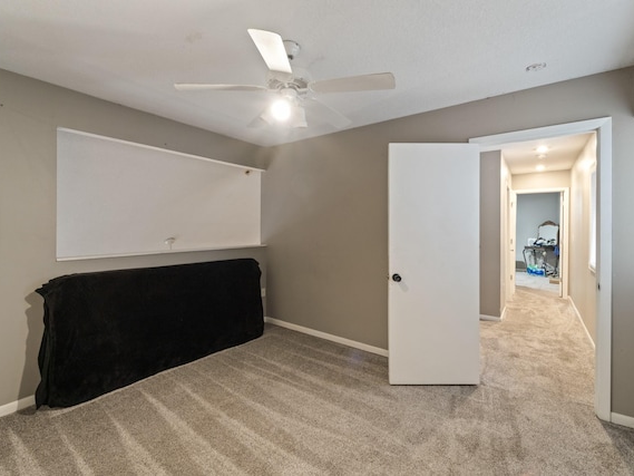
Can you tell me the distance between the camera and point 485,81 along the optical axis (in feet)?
7.43

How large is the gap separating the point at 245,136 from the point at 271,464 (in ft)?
10.8

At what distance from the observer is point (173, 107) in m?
2.83

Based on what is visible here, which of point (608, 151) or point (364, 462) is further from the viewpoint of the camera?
point (608, 151)

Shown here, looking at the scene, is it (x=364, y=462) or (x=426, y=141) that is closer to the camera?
(x=364, y=462)

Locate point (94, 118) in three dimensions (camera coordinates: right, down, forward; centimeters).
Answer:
(-191, -102, 259)

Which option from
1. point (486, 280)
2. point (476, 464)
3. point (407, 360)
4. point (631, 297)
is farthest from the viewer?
point (486, 280)

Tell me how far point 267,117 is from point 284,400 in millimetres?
2102

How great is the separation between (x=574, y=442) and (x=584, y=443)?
0.18 feet

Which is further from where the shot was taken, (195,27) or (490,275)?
(490,275)

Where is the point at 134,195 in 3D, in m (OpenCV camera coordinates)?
(-1.79, -0.41, 2.96)

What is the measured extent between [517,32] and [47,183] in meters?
3.39

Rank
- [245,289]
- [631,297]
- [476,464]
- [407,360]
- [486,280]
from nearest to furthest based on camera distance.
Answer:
[476,464] < [631,297] < [407,360] < [245,289] < [486,280]

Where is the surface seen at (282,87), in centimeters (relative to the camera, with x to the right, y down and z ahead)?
(-21, -92, 184)

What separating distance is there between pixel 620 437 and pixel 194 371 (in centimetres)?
318

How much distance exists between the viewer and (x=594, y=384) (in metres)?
2.35

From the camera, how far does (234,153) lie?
3.79 m

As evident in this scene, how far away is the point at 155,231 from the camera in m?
3.16

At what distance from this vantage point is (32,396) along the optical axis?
2287 mm

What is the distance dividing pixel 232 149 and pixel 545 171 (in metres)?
5.65

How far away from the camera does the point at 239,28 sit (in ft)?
5.53

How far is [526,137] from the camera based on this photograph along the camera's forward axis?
2.39 m

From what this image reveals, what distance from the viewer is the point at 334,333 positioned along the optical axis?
3550 mm
